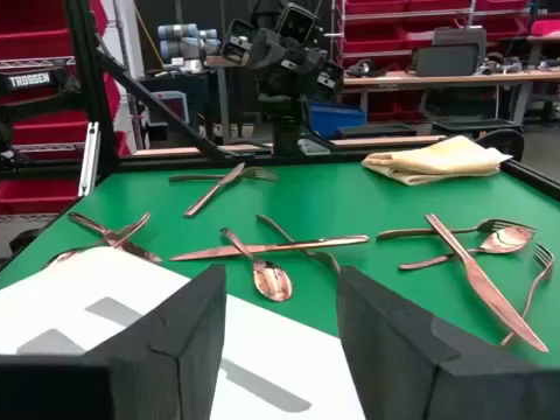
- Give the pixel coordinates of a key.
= No key in this image.
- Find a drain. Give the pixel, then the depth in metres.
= Not found.
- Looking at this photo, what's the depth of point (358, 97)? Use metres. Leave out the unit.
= 3.45
